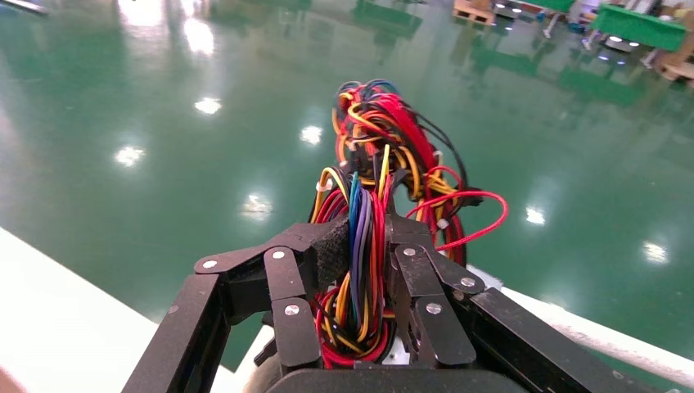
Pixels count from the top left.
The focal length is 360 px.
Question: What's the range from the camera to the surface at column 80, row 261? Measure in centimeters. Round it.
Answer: 120 cm

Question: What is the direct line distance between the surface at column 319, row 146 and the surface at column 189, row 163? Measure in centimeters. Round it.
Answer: 64 cm

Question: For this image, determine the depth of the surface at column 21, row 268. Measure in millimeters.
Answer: 532 mm

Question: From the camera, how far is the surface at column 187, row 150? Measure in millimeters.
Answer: 1681 mm

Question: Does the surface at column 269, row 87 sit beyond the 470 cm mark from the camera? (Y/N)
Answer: N

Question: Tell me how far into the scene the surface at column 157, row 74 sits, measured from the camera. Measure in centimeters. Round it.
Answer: 210 cm

